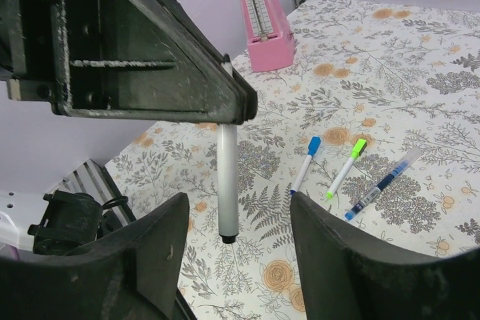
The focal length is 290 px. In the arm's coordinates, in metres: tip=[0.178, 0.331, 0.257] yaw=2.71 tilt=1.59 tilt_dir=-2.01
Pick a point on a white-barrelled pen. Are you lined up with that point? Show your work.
White-barrelled pen: at (226, 136)
Going straight down, the gripper lands at: (320, 313)
Gap right in the picture ~ 0.007 m (measured parallel to the ground, though from here the point appears left of the landing spot)
Gap up in the picture ~ 0.011 m
Picture right, in the arm's axes = (cos(yaw), sin(yaw)) = (cos(2.71), sin(2.71)) = (-0.908, 0.418)
Picture up, in the arm's axes = (-sin(yaw), cos(yaw)) = (-0.418, -0.908)
Move = gap right * picture right + gap up * picture up = 0.007 * (-0.908, 0.418) + 0.011 * (-0.418, -0.908) = (-0.011, -0.007) m
New position = tip + move = (0.178, 0.331) + (-0.011, -0.007) = (0.167, 0.324) m
Length of the move = sqrt((-0.011)**2 + (-0.007)**2) = 0.013 m
Lined up (within 0.02 m)? 0.013 < 0.02, so yes
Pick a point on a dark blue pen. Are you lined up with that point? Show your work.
Dark blue pen: at (413, 155)
Going straight down, the gripper lands at: (320, 313)
Gap right in the picture ~ 0.162 m
Gap up in the picture ~ 0.186 m
Picture right, in the arm's axes = (cos(yaw), sin(yaw)) = (cos(2.71), sin(2.71)) = (-0.908, 0.418)
Picture up, in the arm's axes = (-sin(yaw), cos(yaw)) = (-0.418, -0.908)
Move = gap right * picture right + gap up * picture up = 0.162 * (-0.908, 0.418) + 0.186 * (-0.418, -0.908) = (-0.225, -0.101) m
New position = tip + move = (0.178, 0.331) + (-0.225, -0.101) = (-0.047, 0.230) m
Length of the move = sqrt((-0.225)**2 + (-0.101)**2) = 0.247 m
Lined up (within 0.02 m)? 0.247 >= 0.02, so no
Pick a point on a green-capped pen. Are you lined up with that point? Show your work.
Green-capped pen: at (360, 147)
Going straight down, the gripper lands at: (320, 313)
Gap right in the picture ~ 0.099 m
Gap up in the picture ~ 0.212 m
Picture right, in the arm's axes = (cos(yaw), sin(yaw)) = (cos(2.71), sin(2.71)) = (-0.908, 0.418)
Picture up, in the arm's axes = (-sin(yaw), cos(yaw)) = (-0.418, -0.908)
Move = gap right * picture right + gap up * picture up = 0.099 * (-0.908, 0.418) + 0.212 * (-0.418, -0.908) = (-0.179, -0.151) m
New position = tip + move = (0.178, 0.331) + (-0.179, -0.151) = (-0.001, 0.180) m
Length of the move = sqrt((-0.179)**2 + (-0.151)**2) = 0.234 m
Lined up (within 0.02 m)? 0.234 >= 0.02, so no
